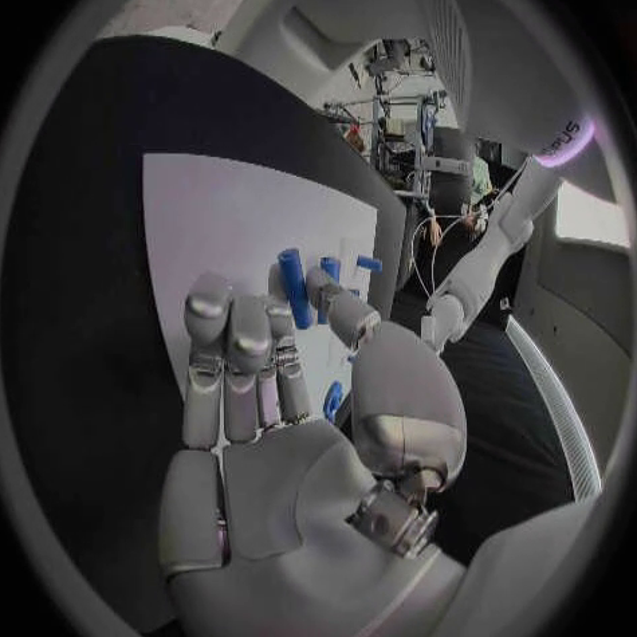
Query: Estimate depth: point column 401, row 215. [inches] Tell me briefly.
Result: The camera is separated from point column 401, row 215 by 23.4 in.
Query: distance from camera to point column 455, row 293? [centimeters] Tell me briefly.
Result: From the viewpoint of this photo, point column 455, row 293 is 36.8 cm away.
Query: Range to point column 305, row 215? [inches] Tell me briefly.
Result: The distance between the lens and point column 305, row 215 is 7.2 in.
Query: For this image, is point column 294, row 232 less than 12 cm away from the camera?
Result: No
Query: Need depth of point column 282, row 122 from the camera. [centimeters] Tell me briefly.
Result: From the viewpoint of this photo, point column 282, row 122 is 12.6 cm away.
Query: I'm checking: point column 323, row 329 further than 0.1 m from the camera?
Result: Yes
